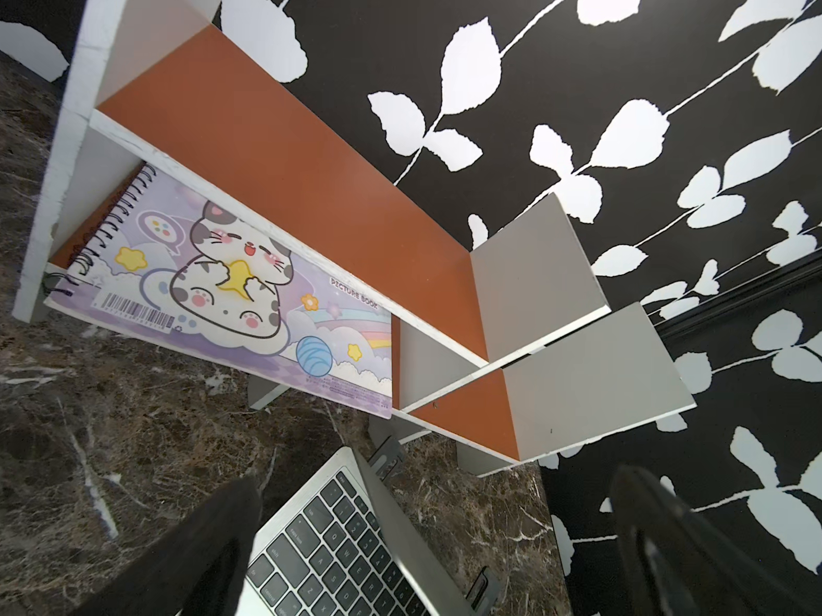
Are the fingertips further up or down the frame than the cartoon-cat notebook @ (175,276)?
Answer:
The fingertips are further down in the frame.
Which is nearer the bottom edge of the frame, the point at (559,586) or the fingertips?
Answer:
The point at (559,586) is closer to the bottom edge than the fingertips.
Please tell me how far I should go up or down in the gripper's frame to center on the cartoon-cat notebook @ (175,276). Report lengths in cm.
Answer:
Shift 2.5 centimeters down.
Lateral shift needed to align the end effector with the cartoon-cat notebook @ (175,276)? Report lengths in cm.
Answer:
Probably 19.6 centimeters to the left.
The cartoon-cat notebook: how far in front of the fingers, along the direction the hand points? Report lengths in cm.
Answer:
19.0 centimeters.
